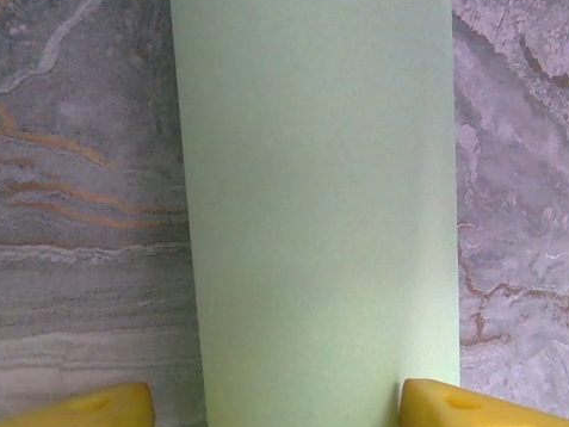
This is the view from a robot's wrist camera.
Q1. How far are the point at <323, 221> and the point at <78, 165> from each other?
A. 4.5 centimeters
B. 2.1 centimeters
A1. A

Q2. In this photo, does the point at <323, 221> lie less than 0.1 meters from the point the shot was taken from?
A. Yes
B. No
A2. A

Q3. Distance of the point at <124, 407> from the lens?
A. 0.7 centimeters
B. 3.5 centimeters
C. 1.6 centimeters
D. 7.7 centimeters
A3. D

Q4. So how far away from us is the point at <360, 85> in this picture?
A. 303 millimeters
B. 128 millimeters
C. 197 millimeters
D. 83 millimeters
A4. D

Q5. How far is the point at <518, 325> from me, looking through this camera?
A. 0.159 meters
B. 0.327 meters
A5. A

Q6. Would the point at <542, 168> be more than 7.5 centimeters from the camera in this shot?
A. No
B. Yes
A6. B

